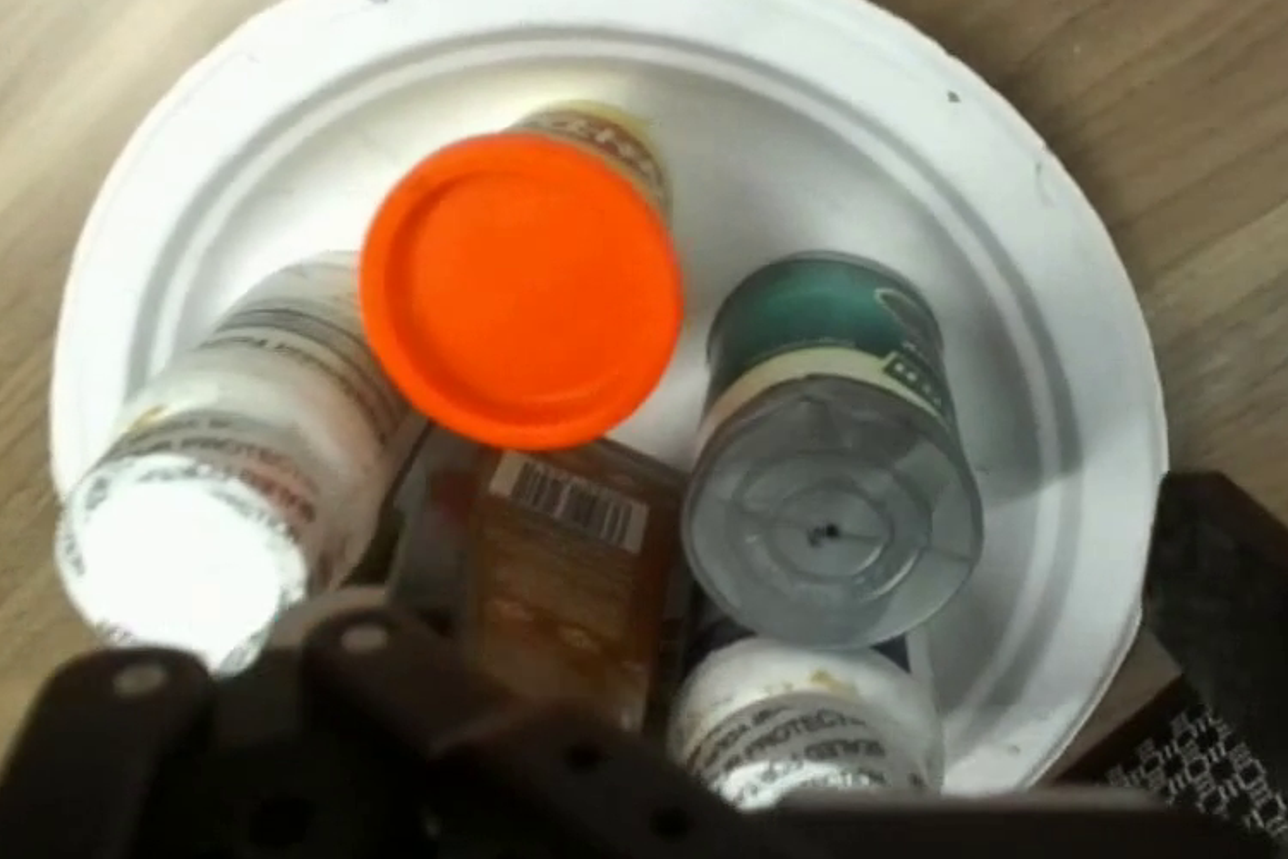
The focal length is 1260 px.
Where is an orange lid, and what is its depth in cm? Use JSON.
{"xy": [519, 253], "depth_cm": 19.5}
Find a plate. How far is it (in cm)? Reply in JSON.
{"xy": [847, 146], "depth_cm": 22.1}
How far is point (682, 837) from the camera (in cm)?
8.4
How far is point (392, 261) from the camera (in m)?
0.196
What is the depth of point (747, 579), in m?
0.197
